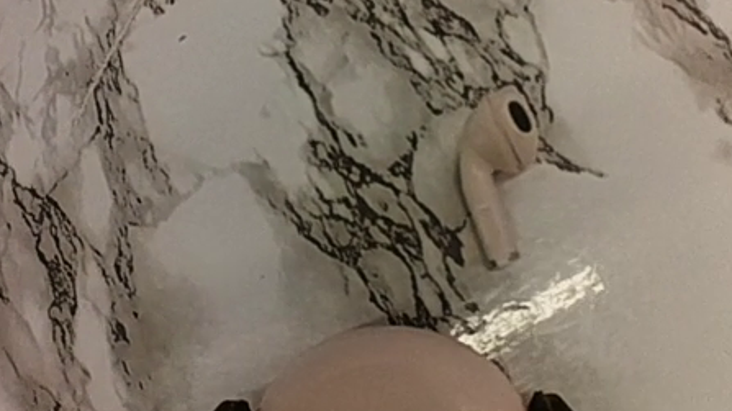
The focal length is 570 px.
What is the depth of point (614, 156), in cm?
11.4
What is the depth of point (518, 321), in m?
0.103
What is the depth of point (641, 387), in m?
0.097
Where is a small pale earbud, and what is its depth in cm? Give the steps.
Location: (500, 140)
Opposite edges: (481, 242), (510, 89)
Span in pixels = sqrt((510 - 481)^2 + (242 - 89)^2) = 156 px
True span ≈ 2.9 cm
Depth = focal length * true span / span in pixels = 570 * 2.9 / 156 = 10.6 cm
